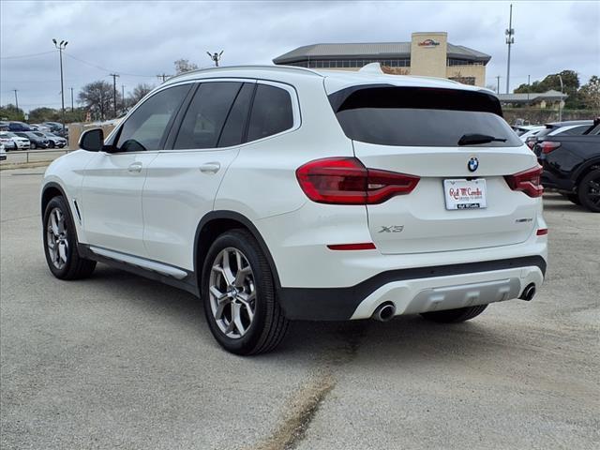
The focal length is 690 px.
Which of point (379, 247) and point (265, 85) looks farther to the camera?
point (265, 85)

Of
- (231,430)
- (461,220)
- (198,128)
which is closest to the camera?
(231,430)

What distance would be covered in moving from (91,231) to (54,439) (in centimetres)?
308

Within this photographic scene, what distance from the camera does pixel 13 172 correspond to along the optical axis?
26.0 meters

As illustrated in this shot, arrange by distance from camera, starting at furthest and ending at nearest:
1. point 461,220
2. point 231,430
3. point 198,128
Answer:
point 198,128, point 461,220, point 231,430

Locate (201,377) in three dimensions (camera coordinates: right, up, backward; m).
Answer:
(-0.59, -0.91, -4.14)

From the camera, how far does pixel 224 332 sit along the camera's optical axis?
458 centimetres

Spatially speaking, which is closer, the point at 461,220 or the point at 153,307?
the point at 461,220

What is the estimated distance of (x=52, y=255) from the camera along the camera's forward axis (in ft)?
23.1

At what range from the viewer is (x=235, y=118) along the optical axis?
4688mm

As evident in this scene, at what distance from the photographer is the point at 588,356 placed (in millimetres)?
4484

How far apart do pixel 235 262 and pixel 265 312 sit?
0.49 meters

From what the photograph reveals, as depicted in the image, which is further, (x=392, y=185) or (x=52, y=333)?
(x=52, y=333)

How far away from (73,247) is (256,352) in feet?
9.82

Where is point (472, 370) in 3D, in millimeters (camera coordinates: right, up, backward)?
(1052, -887, -4211)

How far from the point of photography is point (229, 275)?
4512 millimetres

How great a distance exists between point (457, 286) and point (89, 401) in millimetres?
2172

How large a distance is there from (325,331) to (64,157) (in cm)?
344

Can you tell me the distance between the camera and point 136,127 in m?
5.82

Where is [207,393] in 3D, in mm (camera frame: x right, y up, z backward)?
(-519, -946, -3891)

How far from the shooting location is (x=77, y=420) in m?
3.57

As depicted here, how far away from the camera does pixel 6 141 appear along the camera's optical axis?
54.2 meters

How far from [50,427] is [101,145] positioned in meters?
3.10
